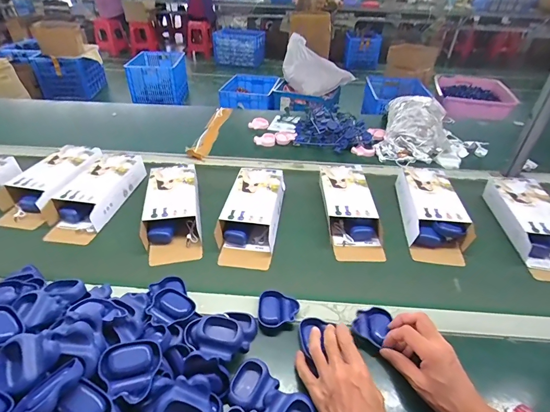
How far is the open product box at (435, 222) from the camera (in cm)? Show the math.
Endpoints: (426, 168), (447, 265)
Actual span: about 20.6 cm
Span in the image = sqrt((447 - 426)^2 + (265 - 168)^2) = 99 px
Focal length: about 330 px
Depth = focal length * actual span / span in the image = 330 * 20.6 / 99 = 68.7 cm
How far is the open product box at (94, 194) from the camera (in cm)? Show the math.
Endpoints: (129, 153), (52, 242)
Actual span: about 25.2 cm
Span in the image = sqrt((129 - 52)^2 + (242 - 153)^2) = 118 px
Depth = focal length * actual span / span in the image = 330 * 25.2 / 118 = 70.5 cm
